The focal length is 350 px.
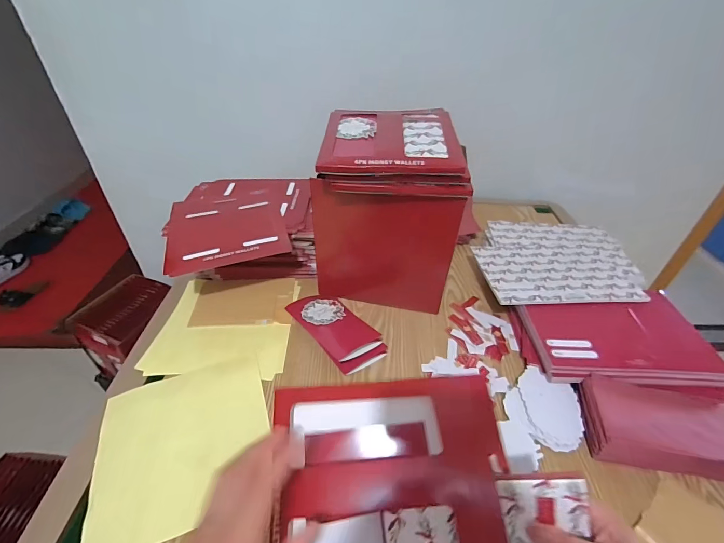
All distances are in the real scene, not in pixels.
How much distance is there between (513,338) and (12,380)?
6.173ft

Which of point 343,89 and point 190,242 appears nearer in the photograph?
point 190,242

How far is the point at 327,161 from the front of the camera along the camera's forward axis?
1.495 feet

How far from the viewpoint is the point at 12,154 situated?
1.382 metres

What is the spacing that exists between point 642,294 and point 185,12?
101.9 cm

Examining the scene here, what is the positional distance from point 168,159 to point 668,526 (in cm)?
117.6

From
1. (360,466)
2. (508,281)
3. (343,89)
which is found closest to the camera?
(360,466)

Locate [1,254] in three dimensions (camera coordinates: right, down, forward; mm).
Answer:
(-1416, -65, 1384)

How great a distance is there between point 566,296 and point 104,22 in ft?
3.318

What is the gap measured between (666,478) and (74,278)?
207.9cm

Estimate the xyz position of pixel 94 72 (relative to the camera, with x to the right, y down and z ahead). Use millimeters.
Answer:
(-580, -430, 765)

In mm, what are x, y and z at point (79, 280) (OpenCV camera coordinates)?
(-1315, 41, 1637)

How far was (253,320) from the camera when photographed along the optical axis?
1.953 feet

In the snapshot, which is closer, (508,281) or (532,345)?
(532,345)

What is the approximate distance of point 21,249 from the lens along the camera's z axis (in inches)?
56.76

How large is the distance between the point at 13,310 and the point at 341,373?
5.293 feet

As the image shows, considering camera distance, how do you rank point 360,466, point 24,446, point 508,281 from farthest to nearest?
point 24,446, point 508,281, point 360,466

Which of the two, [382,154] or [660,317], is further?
[660,317]

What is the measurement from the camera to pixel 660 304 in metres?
0.560

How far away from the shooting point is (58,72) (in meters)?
0.738

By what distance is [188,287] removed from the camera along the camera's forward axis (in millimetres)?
645

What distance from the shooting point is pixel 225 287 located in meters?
0.658

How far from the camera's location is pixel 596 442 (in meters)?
0.432
